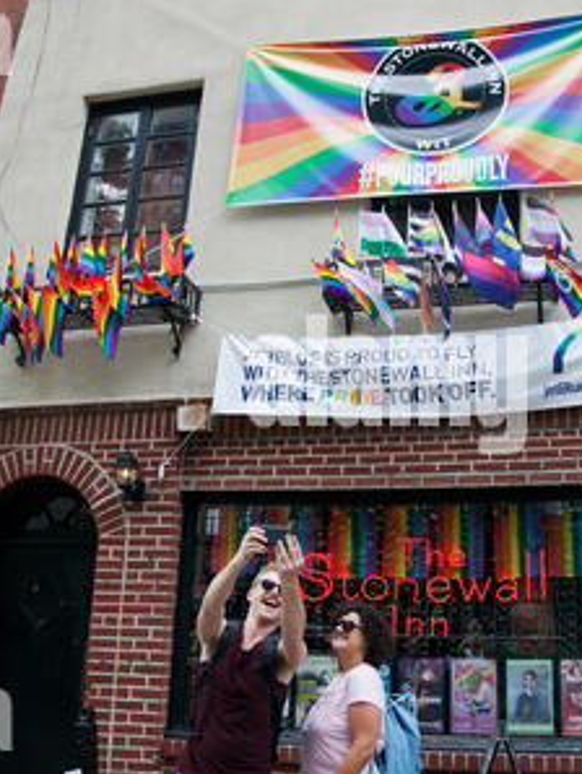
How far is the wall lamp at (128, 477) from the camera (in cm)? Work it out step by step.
Edges: (120, 453), (139, 504)
Physical size ≈ 41.5 cm
Apparent size = √((139 - 120)² + (504 - 453)²) = 54 px
Focal length ≈ 740 px
Depth = focal length · physical size / apparent size = 740 · 41.5 / 54 = 568.7 cm
